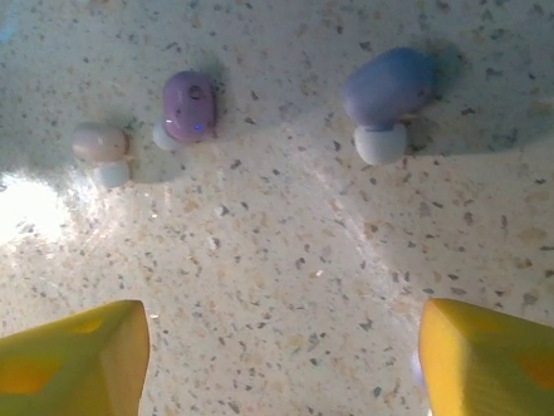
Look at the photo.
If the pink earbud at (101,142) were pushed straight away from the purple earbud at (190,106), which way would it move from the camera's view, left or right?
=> left
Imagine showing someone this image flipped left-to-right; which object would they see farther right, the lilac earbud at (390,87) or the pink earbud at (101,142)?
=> the pink earbud
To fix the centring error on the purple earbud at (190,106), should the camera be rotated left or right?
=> left
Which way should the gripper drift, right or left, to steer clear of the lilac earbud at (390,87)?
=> left
